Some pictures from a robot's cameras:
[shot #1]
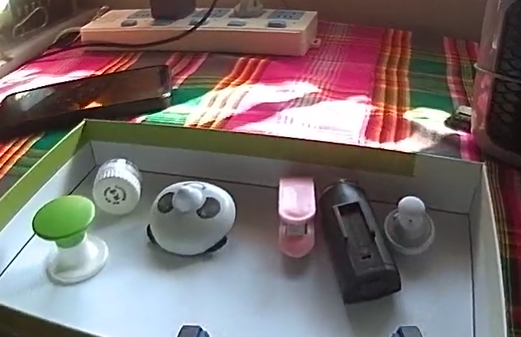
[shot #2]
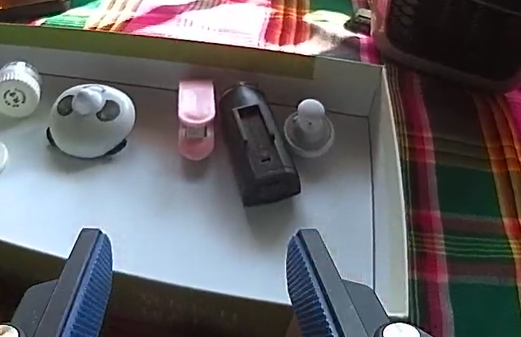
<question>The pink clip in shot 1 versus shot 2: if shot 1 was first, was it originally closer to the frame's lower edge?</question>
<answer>yes</answer>
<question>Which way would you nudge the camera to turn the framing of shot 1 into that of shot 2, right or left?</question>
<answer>right</answer>
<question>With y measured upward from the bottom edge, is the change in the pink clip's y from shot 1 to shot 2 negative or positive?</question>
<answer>positive</answer>
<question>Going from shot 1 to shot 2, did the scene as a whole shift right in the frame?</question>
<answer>no</answer>
